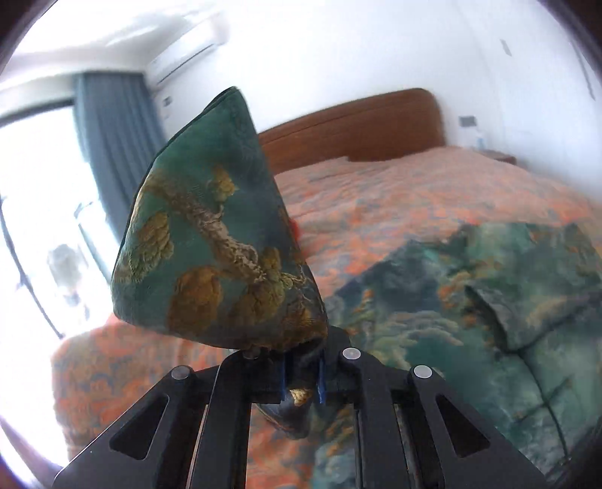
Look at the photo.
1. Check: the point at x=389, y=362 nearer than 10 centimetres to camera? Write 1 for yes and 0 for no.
0
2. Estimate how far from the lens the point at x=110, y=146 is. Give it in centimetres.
127.7 centimetres.
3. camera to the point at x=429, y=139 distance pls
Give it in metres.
1.466 metres.
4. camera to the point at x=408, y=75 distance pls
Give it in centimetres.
134.7 centimetres.
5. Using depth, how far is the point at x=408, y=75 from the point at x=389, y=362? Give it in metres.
2.065 metres.
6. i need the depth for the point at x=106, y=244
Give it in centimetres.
147.5 centimetres.
